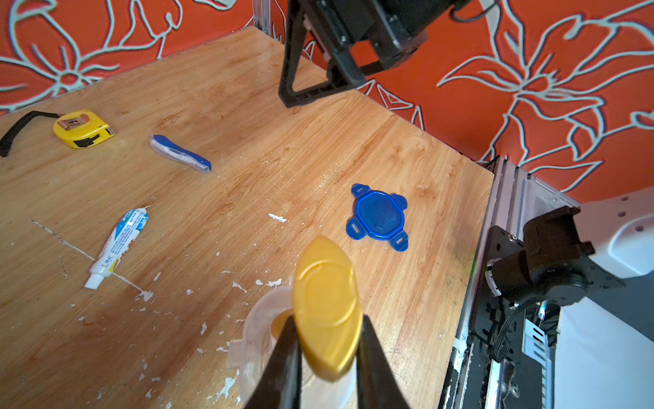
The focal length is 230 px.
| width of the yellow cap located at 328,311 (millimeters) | 25 |
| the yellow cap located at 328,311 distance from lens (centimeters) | 8.5 |
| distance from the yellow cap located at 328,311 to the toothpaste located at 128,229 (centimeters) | 38.9 |
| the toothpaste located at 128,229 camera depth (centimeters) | 33.6 |
